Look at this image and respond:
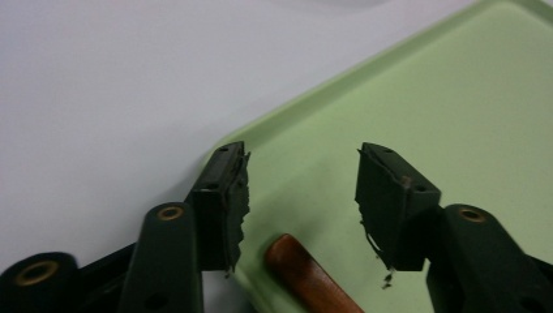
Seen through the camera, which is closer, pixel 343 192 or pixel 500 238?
pixel 500 238

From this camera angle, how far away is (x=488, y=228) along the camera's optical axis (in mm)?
63

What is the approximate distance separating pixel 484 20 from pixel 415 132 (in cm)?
18.0

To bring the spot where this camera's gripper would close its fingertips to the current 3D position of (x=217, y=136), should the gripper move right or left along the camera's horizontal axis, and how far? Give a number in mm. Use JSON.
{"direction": "left", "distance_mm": 39}

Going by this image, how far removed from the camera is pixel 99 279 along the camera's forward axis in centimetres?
6.3

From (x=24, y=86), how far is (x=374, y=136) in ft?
0.591

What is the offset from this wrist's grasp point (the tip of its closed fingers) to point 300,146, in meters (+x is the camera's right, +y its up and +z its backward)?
(0.002, 0.012, -0.028)

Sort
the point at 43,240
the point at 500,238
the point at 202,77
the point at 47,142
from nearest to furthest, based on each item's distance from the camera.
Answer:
the point at 500,238 < the point at 43,240 < the point at 47,142 < the point at 202,77

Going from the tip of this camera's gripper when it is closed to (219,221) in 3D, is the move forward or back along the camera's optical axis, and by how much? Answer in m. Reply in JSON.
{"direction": "back", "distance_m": 0.039}

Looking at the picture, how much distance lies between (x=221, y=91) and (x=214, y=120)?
21 millimetres

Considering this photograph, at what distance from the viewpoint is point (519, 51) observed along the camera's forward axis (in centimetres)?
23.8

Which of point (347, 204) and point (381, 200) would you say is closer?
point (381, 200)

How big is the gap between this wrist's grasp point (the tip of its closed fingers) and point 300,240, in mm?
27

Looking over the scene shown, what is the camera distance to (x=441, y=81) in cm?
19.5

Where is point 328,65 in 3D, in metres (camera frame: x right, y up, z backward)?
(0.034, 0.060, -0.186)

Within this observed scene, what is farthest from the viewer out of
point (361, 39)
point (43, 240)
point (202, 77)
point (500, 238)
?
point (361, 39)

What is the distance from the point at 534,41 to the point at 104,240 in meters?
0.359

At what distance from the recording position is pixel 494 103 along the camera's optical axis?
0.636 feet

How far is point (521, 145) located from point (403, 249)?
0.160 m

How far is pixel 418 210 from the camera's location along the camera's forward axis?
0.236 feet

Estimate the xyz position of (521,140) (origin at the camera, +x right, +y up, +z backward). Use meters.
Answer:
(0.156, 0.011, -0.179)

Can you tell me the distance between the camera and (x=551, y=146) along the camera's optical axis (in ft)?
0.595

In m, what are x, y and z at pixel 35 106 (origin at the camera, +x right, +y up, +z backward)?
(-0.114, 0.024, -0.133)

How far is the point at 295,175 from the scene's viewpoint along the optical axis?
0.132 metres

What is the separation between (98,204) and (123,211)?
1.1cm

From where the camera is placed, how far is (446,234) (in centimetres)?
6.5
